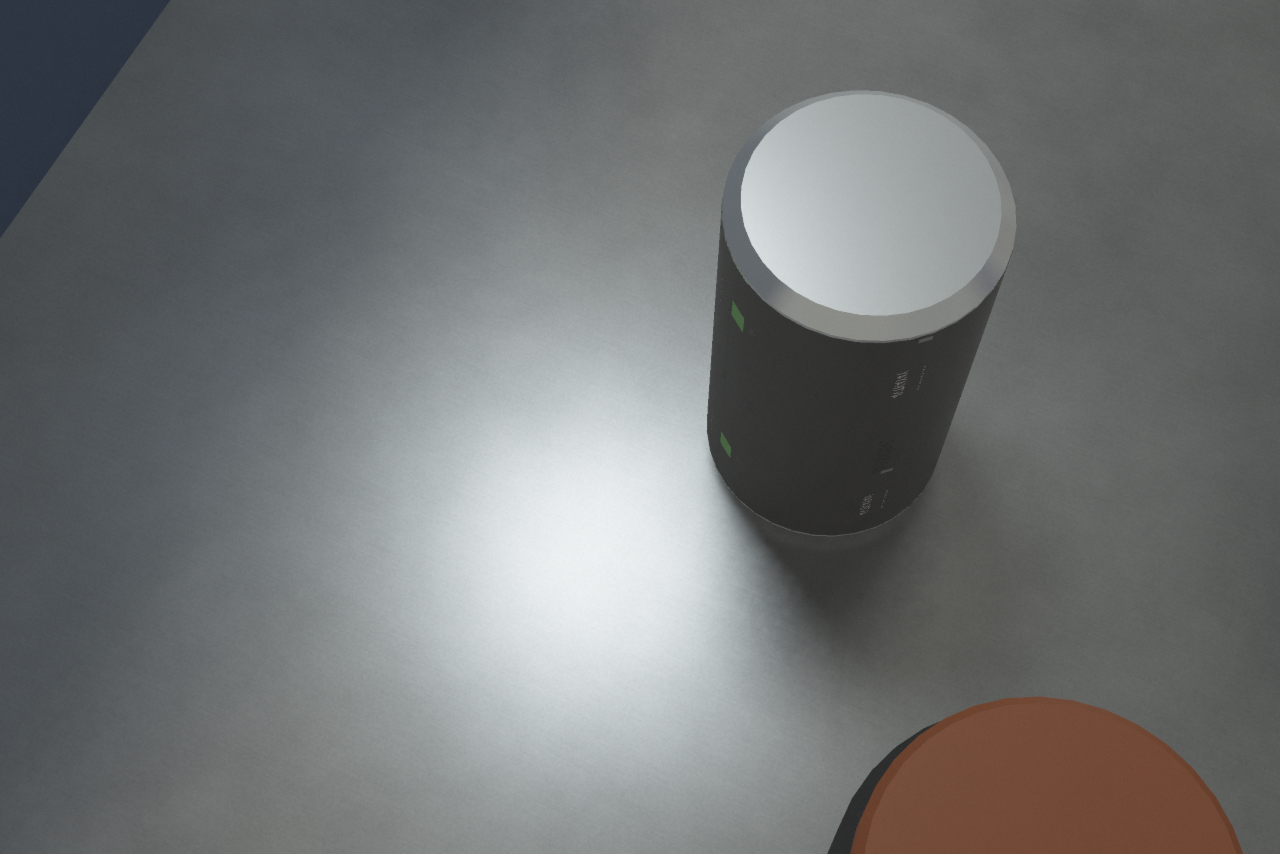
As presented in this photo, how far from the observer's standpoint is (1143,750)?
359mm

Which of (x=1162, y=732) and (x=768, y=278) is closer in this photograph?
(x=768, y=278)

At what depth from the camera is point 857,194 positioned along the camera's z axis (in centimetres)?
39.9

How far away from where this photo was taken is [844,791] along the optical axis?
0.465m

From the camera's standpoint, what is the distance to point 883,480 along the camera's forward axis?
1.512ft

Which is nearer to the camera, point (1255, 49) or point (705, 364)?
point (705, 364)

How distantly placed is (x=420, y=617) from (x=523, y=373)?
0.079 metres

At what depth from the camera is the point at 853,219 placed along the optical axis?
1.300 feet

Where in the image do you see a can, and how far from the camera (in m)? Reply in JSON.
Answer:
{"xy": [850, 305], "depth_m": 0.387}

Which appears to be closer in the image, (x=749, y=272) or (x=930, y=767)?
(x=930, y=767)

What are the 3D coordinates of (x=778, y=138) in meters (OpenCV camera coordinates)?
(0.031, -0.065, 0.406)

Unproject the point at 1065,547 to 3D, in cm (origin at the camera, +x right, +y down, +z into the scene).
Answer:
(11.7, 3.3, 49.4)

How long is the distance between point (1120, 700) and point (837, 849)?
0.137 m

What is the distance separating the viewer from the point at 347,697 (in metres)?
0.476

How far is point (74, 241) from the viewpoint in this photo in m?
0.537

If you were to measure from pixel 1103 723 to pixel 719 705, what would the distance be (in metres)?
0.135

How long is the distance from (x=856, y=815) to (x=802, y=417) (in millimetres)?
101

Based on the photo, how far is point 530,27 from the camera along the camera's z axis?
57.0cm
